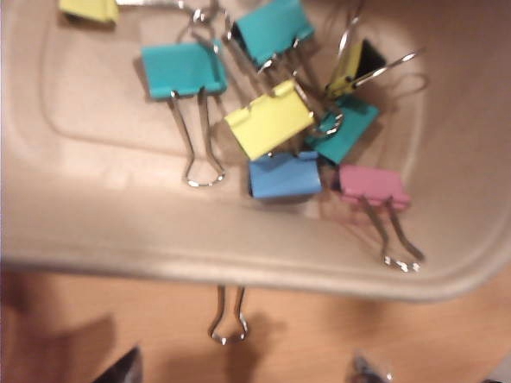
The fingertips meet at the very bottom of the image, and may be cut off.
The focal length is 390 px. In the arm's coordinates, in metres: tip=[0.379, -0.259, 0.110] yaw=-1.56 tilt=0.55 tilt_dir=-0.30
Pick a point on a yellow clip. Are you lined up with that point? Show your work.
Yellow clip: pixel (261, 125)
Spot straight below the gripper: (231, 307)
Gap right in the picture ≈ 0.007 m
Gap up in the picture ≈ 0.065 m
Picture right, in the arm's axes = (cos(yaw), sin(yaw)) = (cos(-1.56), sin(-1.56)) = (0.011, -1.000)
Picture up, in the arm's axes = (-sin(yaw), cos(yaw)) = (1.000, 0.011)
Move = gap right · picture right + gap up · picture up = 0.007 · (0.011, -1.000) + 0.065 · (1.000, 0.011) = (0.065, -0.006) m
Target = tip + move = (0.379, -0.259) + (0.065, -0.006) = (0.444, -0.265) m
Length of the move = √(0.065² + (-0.006)²) = 0.065 m
Lined up (within 0.02 m)? 0.065 ≥ 0.02, so no
